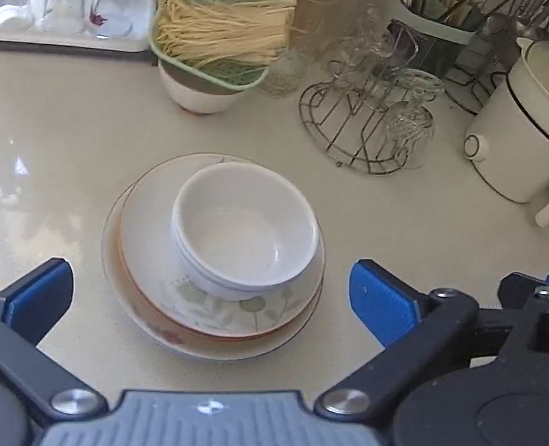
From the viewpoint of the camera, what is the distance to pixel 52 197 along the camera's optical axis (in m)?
0.419

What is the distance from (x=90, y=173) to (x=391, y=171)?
0.376 meters

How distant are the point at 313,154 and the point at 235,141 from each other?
10.0cm

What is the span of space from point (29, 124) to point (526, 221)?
0.708 meters

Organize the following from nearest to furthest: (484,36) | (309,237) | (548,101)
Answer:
(309,237) → (548,101) → (484,36)

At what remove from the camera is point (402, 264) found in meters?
0.522

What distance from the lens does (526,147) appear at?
0.583 metres

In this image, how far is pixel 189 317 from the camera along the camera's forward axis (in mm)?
367

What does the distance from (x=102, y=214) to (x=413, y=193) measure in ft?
1.279

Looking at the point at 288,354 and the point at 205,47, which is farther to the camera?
the point at 205,47

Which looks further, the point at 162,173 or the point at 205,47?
the point at 205,47

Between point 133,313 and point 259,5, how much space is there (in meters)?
0.350

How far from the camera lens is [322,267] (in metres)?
0.415

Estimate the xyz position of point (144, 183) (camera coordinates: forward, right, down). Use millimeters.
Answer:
(408, -118, -36)

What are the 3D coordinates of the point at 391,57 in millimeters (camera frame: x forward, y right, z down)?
(539, 151, -202)

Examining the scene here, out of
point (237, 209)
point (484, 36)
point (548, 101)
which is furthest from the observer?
point (484, 36)

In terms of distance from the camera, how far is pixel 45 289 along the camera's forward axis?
11.2cm

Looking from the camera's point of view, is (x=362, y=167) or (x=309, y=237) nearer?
(x=309, y=237)

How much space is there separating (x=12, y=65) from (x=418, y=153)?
0.567 metres

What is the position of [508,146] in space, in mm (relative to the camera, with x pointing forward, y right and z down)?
(604, 343, -98)

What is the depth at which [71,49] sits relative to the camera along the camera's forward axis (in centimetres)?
52.5

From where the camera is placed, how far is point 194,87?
1.533ft

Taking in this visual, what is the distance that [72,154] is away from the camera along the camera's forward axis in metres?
0.453
